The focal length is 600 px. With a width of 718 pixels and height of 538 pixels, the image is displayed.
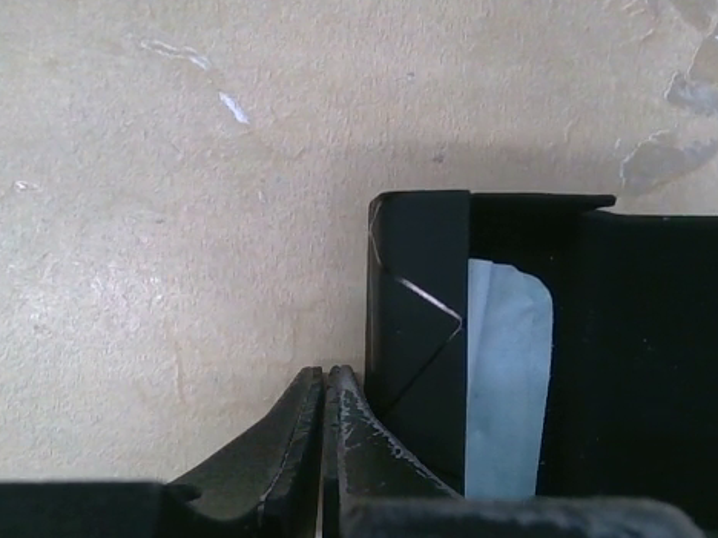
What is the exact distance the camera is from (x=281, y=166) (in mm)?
151

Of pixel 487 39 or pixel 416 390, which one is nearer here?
pixel 416 390

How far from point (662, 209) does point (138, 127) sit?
0.461 feet

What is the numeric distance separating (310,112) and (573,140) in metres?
0.07

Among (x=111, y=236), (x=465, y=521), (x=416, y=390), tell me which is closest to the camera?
(x=465, y=521)

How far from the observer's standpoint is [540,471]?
151mm

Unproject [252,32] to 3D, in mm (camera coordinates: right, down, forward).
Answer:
(-27, -59, 150)

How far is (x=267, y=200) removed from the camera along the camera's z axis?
0.493 ft

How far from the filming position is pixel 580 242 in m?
0.15

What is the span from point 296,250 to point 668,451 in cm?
10.3

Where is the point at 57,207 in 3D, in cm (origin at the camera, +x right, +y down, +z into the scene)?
(-7.3, -1.5, 14.4)

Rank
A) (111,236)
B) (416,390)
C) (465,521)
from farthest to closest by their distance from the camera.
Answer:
(111,236)
(416,390)
(465,521)

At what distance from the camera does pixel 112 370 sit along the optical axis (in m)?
0.15

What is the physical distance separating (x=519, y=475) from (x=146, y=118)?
129 mm

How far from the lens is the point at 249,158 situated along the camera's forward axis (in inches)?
5.89

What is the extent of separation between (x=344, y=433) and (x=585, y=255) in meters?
0.08

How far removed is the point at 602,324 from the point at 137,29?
0.13 metres

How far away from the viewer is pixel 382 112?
15.4cm

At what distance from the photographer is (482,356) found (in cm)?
14.8

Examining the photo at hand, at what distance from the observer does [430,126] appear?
15.6 cm

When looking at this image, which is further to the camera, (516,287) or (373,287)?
(516,287)

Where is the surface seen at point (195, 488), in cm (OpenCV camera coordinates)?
(-2.0, 2.7, 7.3)
